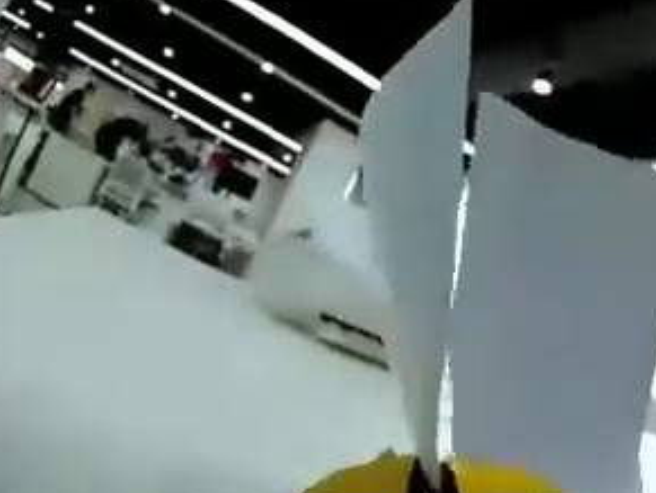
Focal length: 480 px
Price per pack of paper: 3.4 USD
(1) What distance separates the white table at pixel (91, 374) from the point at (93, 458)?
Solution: 0.09 m
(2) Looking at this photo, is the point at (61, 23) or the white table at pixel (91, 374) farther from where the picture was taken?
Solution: the point at (61, 23)
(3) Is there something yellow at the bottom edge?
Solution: Yes, something yellow shows at the bottom edge.
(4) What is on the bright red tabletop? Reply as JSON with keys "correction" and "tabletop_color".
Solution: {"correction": "The tabletop is not red", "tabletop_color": "white"}
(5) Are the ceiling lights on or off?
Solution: Switched on
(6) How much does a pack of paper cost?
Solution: 3.4 USD
